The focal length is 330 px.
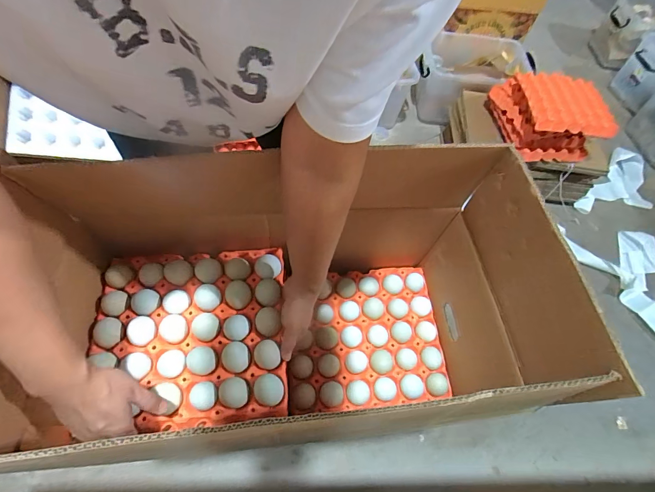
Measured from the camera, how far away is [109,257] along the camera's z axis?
21.33 inches

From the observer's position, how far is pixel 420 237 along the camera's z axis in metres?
0.618

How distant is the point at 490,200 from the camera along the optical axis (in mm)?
475

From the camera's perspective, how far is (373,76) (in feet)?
0.815

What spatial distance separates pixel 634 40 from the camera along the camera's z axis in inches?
65.84

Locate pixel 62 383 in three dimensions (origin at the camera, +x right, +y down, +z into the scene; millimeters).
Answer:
(-244, 127, 300)

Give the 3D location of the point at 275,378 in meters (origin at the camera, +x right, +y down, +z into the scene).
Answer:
(-0.076, 0.191, 0.476)

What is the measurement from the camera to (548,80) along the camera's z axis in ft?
3.981

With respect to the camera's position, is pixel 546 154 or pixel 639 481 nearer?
pixel 639 481

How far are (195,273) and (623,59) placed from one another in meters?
2.228

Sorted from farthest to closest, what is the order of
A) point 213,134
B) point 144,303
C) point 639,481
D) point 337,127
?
point 639,481 → point 144,303 → point 213,134 → point 337,127

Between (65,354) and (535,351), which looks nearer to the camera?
(65,354)

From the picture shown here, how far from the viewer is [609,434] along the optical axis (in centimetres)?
97.3

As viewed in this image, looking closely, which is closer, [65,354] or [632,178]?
[65,354]

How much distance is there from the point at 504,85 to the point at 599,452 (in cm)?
122.8

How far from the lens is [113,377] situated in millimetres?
344

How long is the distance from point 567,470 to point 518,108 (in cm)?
113.9

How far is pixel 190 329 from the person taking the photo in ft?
1.639

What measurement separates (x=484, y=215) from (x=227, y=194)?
373 mm

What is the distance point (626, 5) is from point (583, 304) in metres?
2.301

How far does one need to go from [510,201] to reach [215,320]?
44.9 centimetres

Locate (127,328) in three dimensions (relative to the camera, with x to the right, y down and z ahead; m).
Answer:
(-0.300, 0.124, 0.490)

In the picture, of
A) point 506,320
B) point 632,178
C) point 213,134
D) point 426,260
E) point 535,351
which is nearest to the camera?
point 213,134
